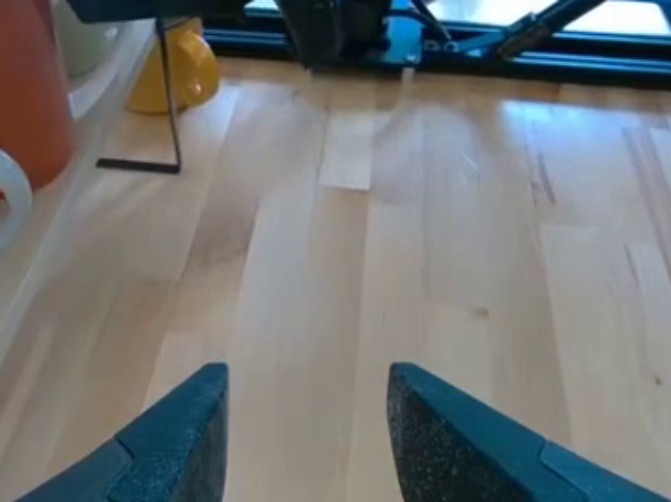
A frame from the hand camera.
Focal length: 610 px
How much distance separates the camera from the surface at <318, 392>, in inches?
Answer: The depth is 16.6 inches.
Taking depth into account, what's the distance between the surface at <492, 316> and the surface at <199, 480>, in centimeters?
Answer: It's about 43.0 centimeters.
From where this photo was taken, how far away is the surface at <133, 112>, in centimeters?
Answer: Around 60.5 centimeters.
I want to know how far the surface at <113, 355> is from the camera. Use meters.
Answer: The surface at <113, 355> sits about 0.423 meters away.
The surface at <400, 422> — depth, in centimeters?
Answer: Estimated at 9.9 centimeters.
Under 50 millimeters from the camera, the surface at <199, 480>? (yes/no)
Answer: No
